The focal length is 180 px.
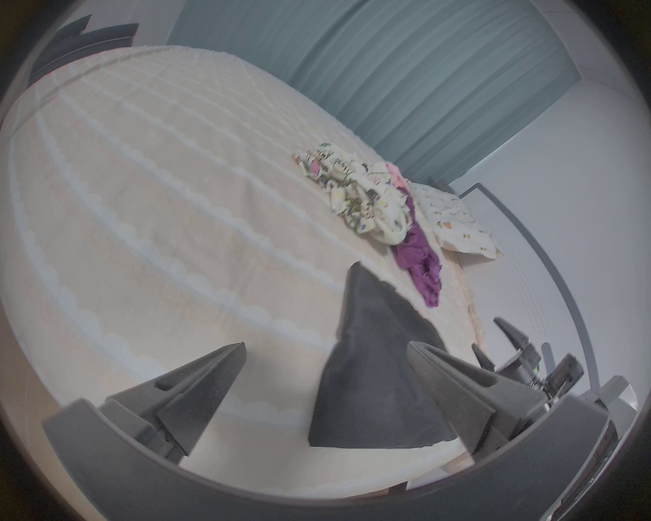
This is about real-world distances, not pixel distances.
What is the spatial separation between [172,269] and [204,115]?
31.0 cm

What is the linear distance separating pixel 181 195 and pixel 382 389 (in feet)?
1.00

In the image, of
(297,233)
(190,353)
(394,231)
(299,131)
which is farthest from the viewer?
(299,131)

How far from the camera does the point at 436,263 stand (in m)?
0.37

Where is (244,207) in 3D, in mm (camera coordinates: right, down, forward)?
(-95, -64, 195)

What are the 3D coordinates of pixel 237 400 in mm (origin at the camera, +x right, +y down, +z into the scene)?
(-66, 105, 102)

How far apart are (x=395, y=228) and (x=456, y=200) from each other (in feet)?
3.75

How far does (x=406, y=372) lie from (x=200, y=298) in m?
0.25

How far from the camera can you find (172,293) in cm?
11.1

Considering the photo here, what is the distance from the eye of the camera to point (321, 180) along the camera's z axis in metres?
0.33

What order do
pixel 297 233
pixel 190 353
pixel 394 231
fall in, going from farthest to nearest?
pixel 394 231 > pixel 297 233 > pixel 190 353

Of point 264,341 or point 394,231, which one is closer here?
point 264,341

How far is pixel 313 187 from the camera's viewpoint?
312 mm

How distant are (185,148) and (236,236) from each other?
0.521 feet

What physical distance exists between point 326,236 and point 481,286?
0.91m

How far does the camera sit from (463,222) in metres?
0.79

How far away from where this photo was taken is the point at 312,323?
0.18m

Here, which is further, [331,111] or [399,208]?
[331,111]

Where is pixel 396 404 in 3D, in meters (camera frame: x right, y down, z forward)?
(0.085, 0.170, 0.162)

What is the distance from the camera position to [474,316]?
2.082 feet

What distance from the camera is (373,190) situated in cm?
29.3

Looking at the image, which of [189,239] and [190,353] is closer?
[190,353]

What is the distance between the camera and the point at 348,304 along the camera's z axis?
202 mm
